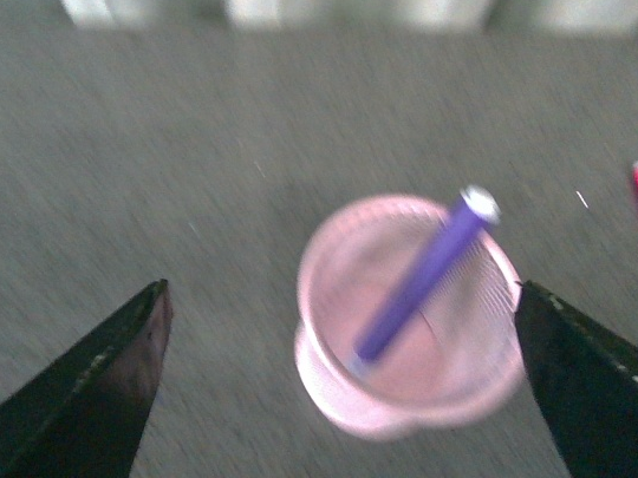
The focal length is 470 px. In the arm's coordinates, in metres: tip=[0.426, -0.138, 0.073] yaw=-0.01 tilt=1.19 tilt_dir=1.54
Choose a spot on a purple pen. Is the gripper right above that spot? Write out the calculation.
Purple pen: at (418, 285)
Where the gripper would land: (287, 451)
Gap right in the image ≈ 0.049 m
Gap up in the image ≈ 0.047 m
Image right, in the arm's axes = (cos(yaw), sin(yaw)) = (cos(-0.01), sin(-0.01)) = (1.000, -0.010)
Image up, in the arm's axes = (-sin(yaw), cos(yaw)) = (0.010, 1.000)
Move = gap right × image right + gap up × image up = 0.049 × (1.000, -0.010) + 0.047 × (0.010, 1.000) = (0.049, 0.047) m
New position = tip + move = (0.426, -0.138) + (0.049, 0.047) = (0.475, -0.091) m
Distance to move = √(0.049² + 0.047²) = 0.068 m
Lined up (within 0.02 m)? 0.068 ≥ 0.02, so no
